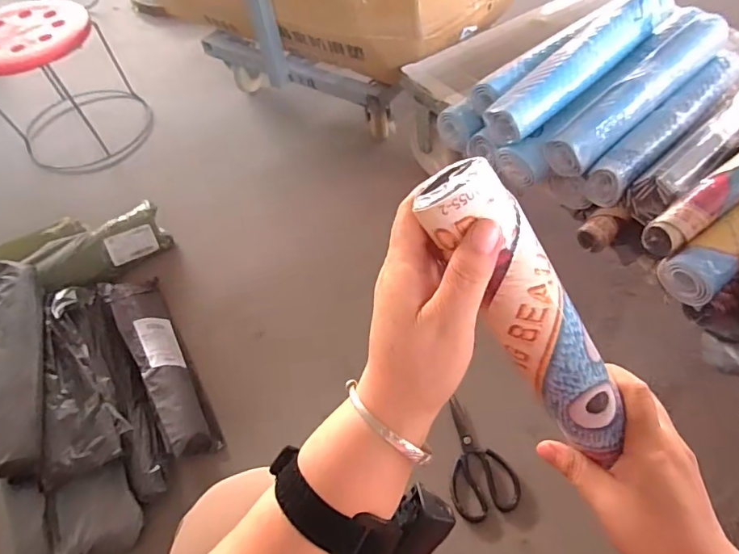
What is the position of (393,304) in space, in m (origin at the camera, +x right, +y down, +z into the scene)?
(0.014, 0.015, 0.253)

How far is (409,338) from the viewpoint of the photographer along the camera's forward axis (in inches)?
9.66

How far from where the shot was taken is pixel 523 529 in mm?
755

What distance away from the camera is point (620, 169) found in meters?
0.656

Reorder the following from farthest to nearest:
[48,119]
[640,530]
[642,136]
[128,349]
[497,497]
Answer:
1. [48,119]
2. [128,349]
3. [497,497]
4. [642,136]
5. [640,530]

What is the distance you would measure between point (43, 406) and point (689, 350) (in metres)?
1.151

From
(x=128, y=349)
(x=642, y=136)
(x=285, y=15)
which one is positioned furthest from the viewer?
(x=285, y=15)

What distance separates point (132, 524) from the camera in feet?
2.632

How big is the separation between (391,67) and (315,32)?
0.201 metres

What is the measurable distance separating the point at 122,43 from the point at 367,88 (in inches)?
49.59

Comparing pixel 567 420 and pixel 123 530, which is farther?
pixel 123 530

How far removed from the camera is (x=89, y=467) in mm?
818

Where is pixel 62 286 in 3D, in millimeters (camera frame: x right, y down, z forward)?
(-633, 20, 1031)

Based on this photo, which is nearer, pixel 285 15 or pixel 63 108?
pixel 285 15

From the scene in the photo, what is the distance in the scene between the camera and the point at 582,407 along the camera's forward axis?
0.306 metres

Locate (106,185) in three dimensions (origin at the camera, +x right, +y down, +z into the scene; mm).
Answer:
(-719, -252, 1357)

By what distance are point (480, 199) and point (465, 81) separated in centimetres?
87.7

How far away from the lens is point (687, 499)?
28.9 centimetres

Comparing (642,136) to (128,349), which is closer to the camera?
(642,136)

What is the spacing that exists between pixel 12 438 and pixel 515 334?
0.867m

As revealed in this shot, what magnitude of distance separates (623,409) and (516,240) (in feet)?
0.538

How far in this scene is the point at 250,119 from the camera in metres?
1.617

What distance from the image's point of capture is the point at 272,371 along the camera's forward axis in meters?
0.963
